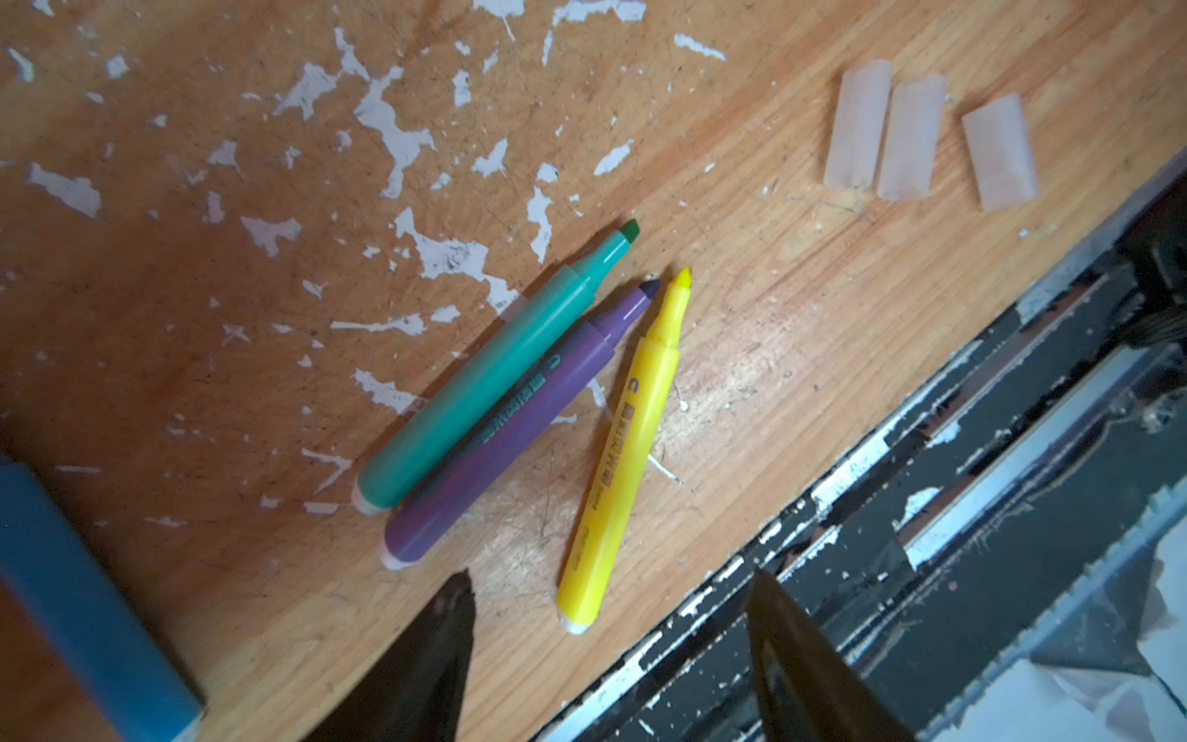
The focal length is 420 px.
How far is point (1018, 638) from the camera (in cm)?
18.4
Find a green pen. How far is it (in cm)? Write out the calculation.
Location: (517, 346)
Edges: (481, 349), (514, 382)
Size in the image = sqrt((514 - 481)**2 + (382 - 349)**2) = 47 px
True size ~ 1.5 cm
Depth = focal length * true size / size in the image = 420 * 1.5 / 47 = 13.4 cm
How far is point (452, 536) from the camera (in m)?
0.148
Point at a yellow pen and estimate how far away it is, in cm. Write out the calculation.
Location: (657, 357)
Edges: (567, 630), (687, 268)
Size in the image = sqrt((687 - 567)**2 + (630 - 268)**2) = 381 px
True size ~ 12.5 cm
Depth = focal length * true size / size in the image = 420 * 12.5 / 381 = 13.8 cm
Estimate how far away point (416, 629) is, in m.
0.071
